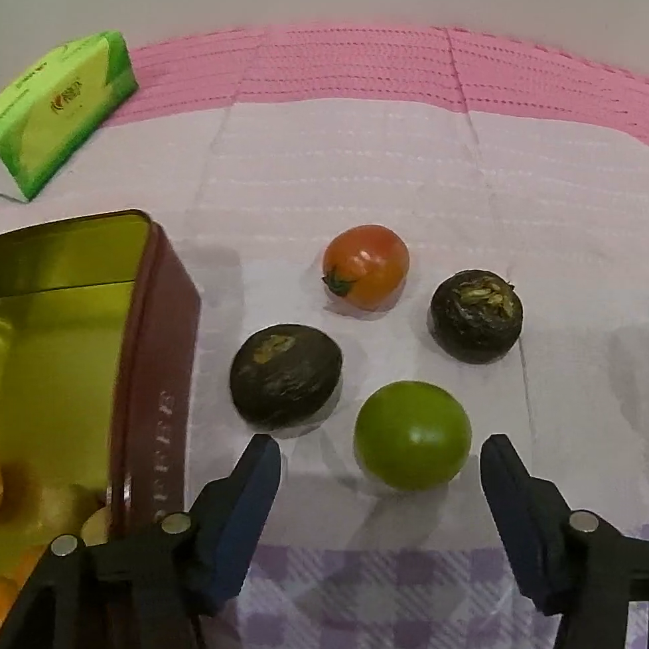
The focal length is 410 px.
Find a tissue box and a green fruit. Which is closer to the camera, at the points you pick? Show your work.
Tissue box: at (91, 64), depth ≈ 18.5 cm
Green fruit: at (412, 432), depth ≈ 11.5 cm
Comparison: 11.5 < 18.5
Closer: green fruit
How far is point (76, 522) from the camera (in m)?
0.102
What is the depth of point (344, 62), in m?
0.258
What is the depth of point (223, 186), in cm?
19.5
